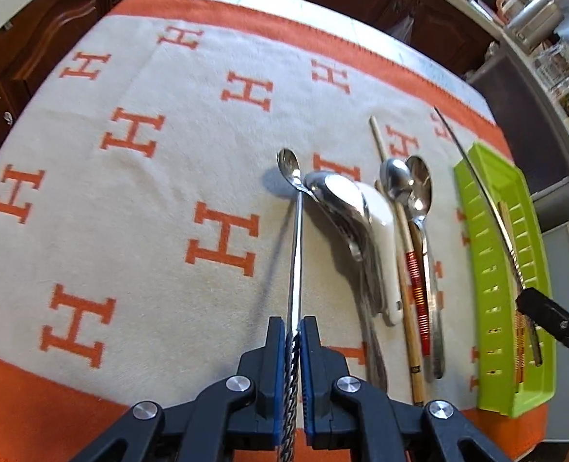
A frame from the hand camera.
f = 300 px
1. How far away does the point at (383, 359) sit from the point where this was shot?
Close to 19.7 cm.
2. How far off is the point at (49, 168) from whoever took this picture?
I'd say 17.3 cm.
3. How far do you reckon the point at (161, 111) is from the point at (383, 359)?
approx 26.4 cm
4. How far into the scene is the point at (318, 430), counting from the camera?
I'd say 6.2 cm.
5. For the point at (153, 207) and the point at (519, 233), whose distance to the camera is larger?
It would be the point at (519, 233).
